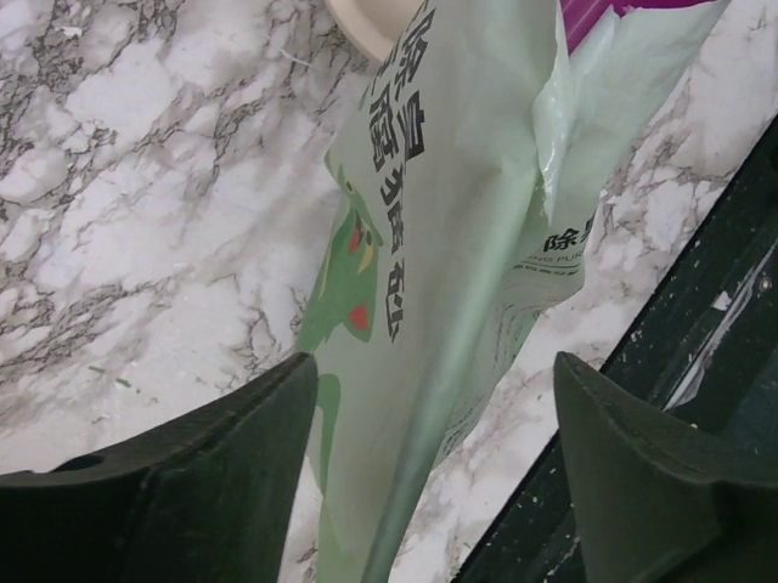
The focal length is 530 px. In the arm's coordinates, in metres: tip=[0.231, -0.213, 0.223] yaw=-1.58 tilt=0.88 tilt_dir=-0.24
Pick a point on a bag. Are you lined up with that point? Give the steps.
Bag: pixel (495, 124)
Spot straight below the gripper: (433, 364)
Error right in the picture ≈ 0.006 m
Error up in the picture ≈ 0.059 m
Picture right, in the arm's axes = (cos(yaw), sin(yaw)) = (cos(-1.58), sin(-1.58)) = (-0.009, -1.000)
Picture up, in the arm's axes = (-sin(yaw), cos(yaw)) = (1.000, -0.009)
Move = error right × picture right + error up × picture up = 0.006 × (-0.009, -1.000) + 0.059 × (1.000, -0.009) = (0.059, -0.007) m
Goal = tip + move = (0.231, -0.213) + (0.059, -0.007) = (0.290, -0.220) m
Distance to move = √(0.059² + (-0.007)²) = 0.059 m
Lined up (within 0.02 m)? 0.059 ≥ 0.02, so no
